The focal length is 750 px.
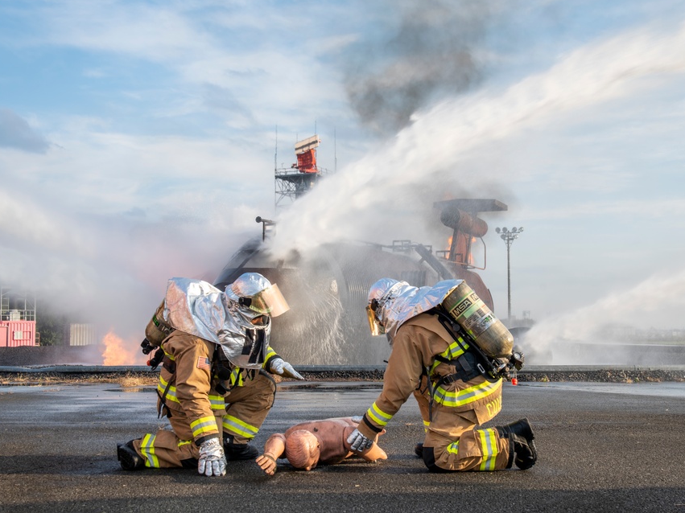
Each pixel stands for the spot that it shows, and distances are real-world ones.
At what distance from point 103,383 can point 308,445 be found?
11.7 meters

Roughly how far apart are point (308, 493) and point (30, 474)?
6.93 ft

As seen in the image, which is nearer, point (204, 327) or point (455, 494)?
point (455, 494)

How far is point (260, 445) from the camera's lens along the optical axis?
6739 millimetres

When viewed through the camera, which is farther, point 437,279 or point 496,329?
point 437,279

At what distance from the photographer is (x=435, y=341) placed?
5454 mm

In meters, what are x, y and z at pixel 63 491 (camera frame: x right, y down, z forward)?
(-1.75, 1.48, 4.69)

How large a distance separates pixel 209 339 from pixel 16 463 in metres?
1.81

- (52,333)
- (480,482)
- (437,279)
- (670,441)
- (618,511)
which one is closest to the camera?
(618,511)

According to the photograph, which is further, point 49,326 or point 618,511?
point 49,326

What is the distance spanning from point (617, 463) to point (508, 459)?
0.99 metres

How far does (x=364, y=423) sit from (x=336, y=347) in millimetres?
13058

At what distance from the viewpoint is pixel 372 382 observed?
1616 centimetres

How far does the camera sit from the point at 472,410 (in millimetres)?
5458

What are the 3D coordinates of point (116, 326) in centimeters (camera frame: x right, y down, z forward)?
(-665, 205, 2203)

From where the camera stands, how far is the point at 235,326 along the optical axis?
5.71 m

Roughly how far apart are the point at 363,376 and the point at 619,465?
11240 millimetres

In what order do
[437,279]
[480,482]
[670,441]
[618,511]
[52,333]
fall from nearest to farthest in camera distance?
[618,511], [480,482], [670,441], [437,279], [52,333]

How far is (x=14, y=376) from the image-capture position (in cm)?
1673

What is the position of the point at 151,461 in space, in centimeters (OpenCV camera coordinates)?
(-142, 153, 558)

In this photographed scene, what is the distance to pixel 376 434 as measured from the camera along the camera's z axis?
540cm

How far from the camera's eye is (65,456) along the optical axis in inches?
241

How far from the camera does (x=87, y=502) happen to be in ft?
14.4
